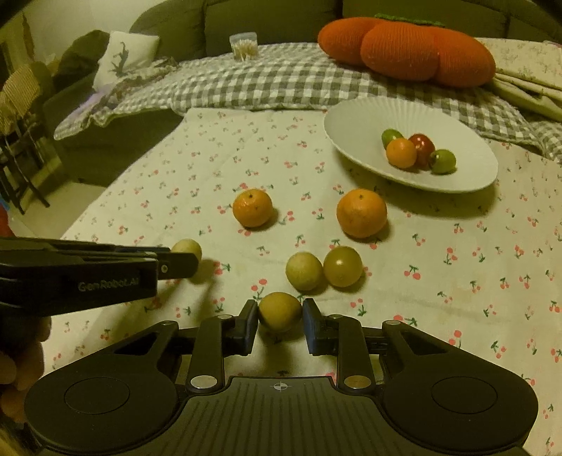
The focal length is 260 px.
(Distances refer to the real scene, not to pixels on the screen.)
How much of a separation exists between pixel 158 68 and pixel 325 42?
0.71 meters

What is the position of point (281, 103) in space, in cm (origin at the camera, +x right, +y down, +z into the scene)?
(-0.1, -23.2, 39.5)

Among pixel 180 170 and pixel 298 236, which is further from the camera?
pixel 180 170

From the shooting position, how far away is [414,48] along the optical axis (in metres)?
0.27

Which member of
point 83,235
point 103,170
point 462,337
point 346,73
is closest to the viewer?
point 462,337

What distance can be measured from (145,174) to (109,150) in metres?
0.59

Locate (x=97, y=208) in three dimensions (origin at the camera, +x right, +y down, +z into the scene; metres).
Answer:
(-0.262, -0.048, 0.304)

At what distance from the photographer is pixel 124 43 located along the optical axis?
80.2 centimetres

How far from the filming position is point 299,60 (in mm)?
425

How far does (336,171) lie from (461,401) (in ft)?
0.82

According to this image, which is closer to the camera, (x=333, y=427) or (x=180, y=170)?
(x=333, y=427)

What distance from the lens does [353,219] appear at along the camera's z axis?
0.20 meters

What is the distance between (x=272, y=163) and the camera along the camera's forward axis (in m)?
0.30

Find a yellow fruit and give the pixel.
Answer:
[280, 312]

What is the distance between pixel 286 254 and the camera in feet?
0.69

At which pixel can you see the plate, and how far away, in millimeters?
(355,116), 295 millimeters

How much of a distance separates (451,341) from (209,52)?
47.36 inches

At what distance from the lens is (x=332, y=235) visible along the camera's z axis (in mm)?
216

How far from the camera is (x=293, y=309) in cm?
13.0
